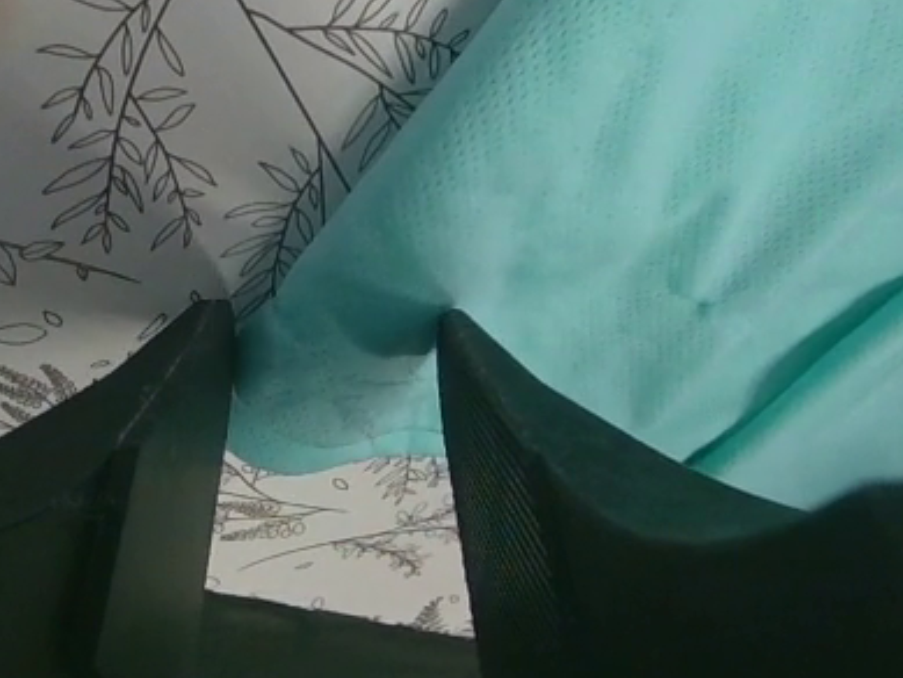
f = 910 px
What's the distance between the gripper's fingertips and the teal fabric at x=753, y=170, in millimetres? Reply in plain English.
Straight-line range from the fingertips to the teal fabric: 77 millimeters.

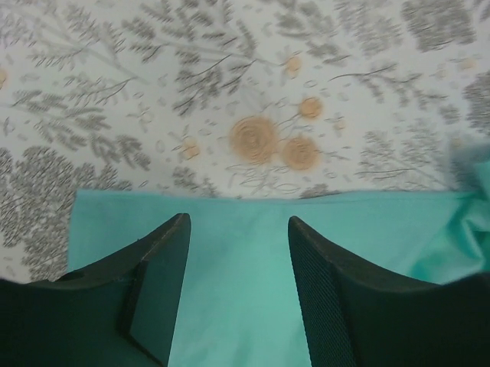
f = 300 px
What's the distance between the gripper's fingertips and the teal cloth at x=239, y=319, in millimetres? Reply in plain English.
Straight-line range from the fingertips to the teal cloth: 140 millimeters.

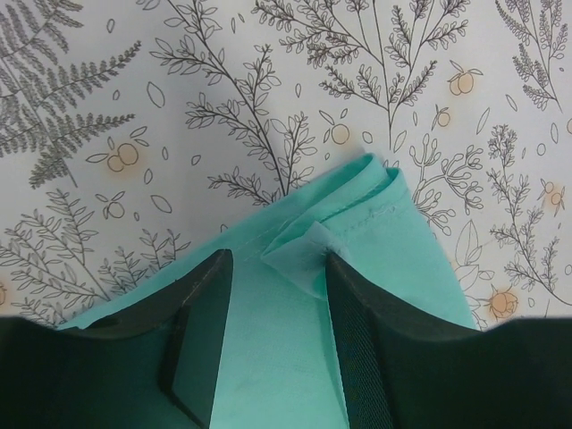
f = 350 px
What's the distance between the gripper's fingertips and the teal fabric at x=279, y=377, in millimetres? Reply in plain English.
Straight-line range from the fingertips to the teal fabric: 71 millimeters.

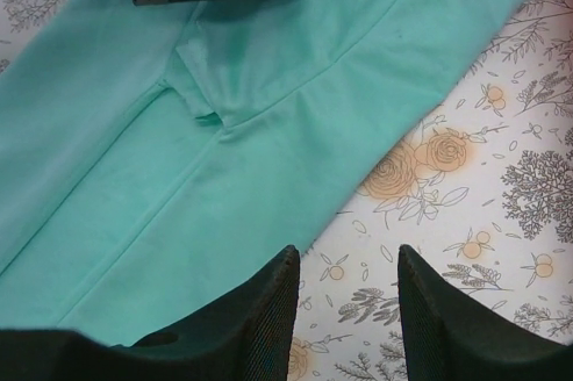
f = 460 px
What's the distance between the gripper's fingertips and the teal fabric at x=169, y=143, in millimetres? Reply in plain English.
Straight-line range from the fingertips to the teal fabric: 214 millimeters.

